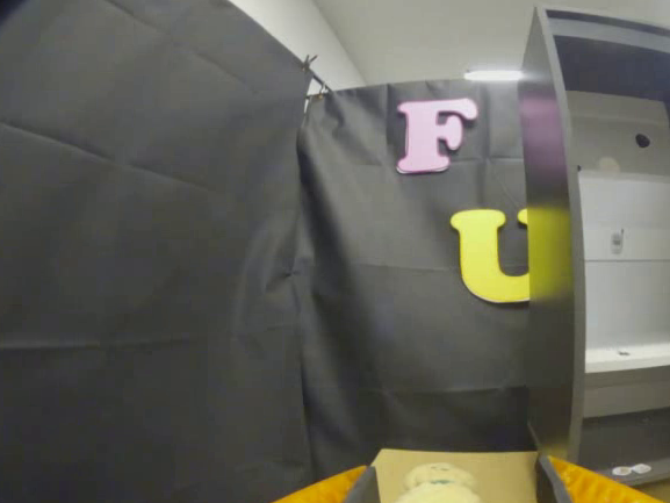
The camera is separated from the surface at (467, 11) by 197 cm.
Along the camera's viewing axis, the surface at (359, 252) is 118 cm out.
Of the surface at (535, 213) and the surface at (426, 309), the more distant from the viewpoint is the surface at (426, 309).
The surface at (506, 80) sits 120 cm from the camera.
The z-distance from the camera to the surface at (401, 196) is 122 cm.
